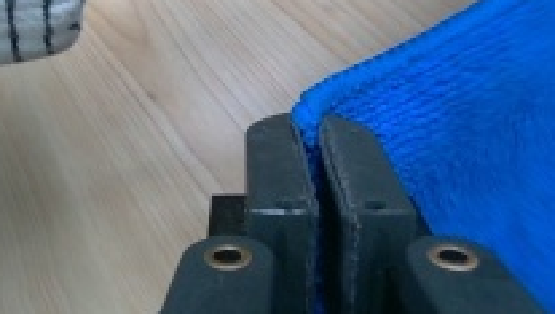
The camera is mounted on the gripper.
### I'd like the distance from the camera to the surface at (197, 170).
~19.6 cm

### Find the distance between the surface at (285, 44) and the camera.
~22.7 cm

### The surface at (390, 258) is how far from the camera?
~7.8 cm

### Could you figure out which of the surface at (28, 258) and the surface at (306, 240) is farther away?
The surface at (28, 258)

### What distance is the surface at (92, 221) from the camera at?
~18.6 cm

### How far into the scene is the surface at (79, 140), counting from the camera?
~20.4 cm

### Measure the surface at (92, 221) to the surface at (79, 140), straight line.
~3.4 cm

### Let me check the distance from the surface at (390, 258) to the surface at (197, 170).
~12.6 cm

